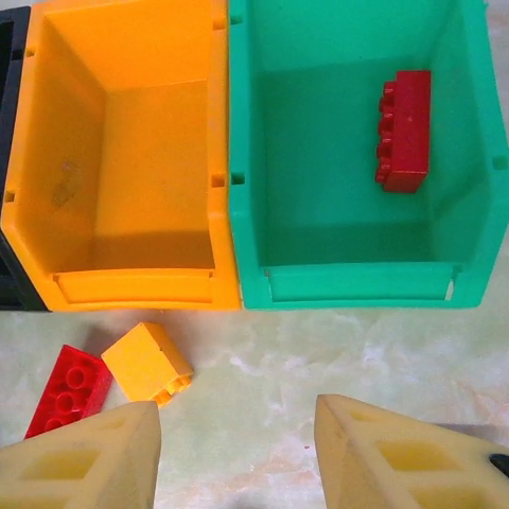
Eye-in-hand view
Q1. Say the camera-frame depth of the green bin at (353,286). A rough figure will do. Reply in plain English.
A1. From where the picture was taken, the green bin at (353,286) is about 212 mm away.

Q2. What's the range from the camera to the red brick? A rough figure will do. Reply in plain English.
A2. In camera coordinates, the red brick has a depth of 230 mm.

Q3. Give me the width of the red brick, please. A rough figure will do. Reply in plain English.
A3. Measured across, the red brick comes to 29 mm.

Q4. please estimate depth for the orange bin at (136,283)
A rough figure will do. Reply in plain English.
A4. The orange bin at (136,283) is at a depth of 233 mm.

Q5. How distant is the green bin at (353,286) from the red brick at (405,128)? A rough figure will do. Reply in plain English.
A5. In the real scene, the red brick and the green bin at (353,286) are separated by 95 mm, point to point.

